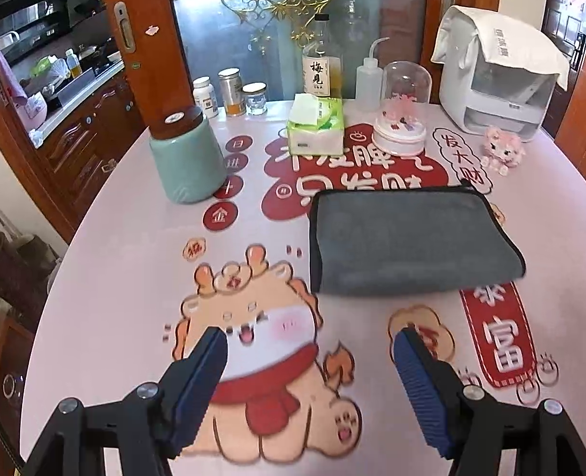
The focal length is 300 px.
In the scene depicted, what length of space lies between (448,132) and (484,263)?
1.252ft

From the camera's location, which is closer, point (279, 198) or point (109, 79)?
point (279, 198)

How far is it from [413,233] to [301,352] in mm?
215

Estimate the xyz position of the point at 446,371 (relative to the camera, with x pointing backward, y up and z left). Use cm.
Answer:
(-7.8, -4.2, -4.9)

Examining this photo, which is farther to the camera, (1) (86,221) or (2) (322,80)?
(2) (322,80)

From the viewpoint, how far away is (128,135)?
161.0cm

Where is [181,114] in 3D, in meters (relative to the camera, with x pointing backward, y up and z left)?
(-0.400, 0.188, 0.169)

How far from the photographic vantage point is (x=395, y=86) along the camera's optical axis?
43.4 centimetres

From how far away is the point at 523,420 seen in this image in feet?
0.18

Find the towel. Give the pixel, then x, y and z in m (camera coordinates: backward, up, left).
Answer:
[410, 244], at (-0.363, -0.007, -0.152)

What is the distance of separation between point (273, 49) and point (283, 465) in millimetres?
800

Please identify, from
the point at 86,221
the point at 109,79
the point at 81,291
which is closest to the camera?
the point at 81,291

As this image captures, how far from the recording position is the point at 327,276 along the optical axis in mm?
327

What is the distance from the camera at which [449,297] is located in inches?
12.82

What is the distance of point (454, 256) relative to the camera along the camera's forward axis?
342mm

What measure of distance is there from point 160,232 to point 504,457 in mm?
560

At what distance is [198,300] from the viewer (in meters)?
0.35

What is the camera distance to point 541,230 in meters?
0.38
